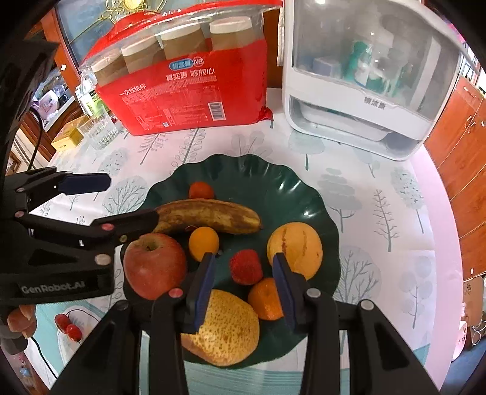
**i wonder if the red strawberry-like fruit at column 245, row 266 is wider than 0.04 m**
nope

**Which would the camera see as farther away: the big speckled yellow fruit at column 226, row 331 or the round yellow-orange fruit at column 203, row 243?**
round yellow-orange fruit

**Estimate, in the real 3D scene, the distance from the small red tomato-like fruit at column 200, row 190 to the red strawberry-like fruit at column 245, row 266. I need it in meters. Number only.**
0.100

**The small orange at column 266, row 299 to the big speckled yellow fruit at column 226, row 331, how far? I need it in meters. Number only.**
0.048

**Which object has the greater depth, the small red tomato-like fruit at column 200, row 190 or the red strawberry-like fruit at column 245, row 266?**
small red tomato-like fruit

